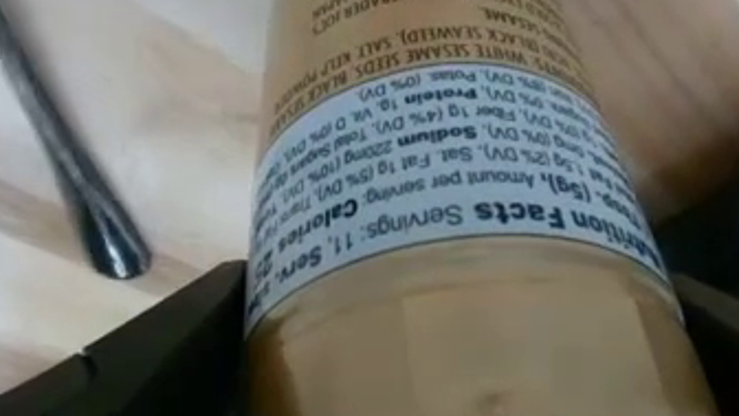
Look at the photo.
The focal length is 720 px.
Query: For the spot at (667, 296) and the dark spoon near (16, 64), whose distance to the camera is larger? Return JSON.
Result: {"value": "dark spoon near (16, 64)"}
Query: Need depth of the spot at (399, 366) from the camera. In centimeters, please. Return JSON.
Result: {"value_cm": 7.2}
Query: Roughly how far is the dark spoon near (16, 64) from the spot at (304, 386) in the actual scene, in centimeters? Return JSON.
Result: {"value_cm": 11.7}
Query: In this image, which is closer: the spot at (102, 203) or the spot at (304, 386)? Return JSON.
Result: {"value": "spot at (304, 386)"}
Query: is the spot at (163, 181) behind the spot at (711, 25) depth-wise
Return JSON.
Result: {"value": true}
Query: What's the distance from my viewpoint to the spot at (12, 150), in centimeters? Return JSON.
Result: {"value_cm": 17.7}
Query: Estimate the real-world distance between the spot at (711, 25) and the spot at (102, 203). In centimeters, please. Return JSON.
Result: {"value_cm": 15.8}
